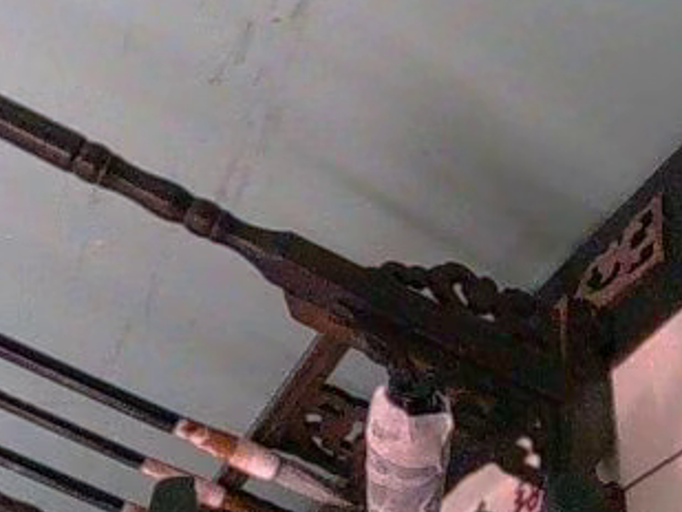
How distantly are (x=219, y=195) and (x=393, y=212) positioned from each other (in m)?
0.089

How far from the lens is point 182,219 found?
11.42 inches

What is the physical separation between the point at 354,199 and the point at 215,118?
78mm

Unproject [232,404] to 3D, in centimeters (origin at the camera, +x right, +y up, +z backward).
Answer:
(-7.1, -9.7, -57.1)

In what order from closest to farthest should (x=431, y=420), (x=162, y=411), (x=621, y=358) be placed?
(x=431, y=420)
(x=621, y=358)
(x=162, y=411)

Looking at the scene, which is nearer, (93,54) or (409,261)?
(93,54)

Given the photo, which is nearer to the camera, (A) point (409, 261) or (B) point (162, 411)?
(B) point (162, 411)

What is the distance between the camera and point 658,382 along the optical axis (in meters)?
0.298

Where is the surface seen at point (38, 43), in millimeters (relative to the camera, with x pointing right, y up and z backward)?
(-139, 98, -394)

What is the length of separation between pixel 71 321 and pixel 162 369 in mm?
65

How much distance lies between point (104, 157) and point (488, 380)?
0.492 ft

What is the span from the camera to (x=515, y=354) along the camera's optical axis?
12.35 inches

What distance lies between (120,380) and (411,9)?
13.38 inches

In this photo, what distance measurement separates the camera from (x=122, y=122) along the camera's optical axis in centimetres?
41.8

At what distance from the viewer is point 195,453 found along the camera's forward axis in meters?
0.615

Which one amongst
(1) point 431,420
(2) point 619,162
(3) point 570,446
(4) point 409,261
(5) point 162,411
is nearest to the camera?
(1) point 431,420

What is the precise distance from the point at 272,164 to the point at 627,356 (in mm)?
188

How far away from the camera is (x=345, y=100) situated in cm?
38.5

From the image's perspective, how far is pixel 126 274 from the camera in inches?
19.70

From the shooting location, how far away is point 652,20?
0.329 metres

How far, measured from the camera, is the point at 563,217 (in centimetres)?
40.4

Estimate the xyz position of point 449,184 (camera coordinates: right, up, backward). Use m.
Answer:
(0.050, 0.034, -0.406)

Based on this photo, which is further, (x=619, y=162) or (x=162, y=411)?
(x=619, y=162)
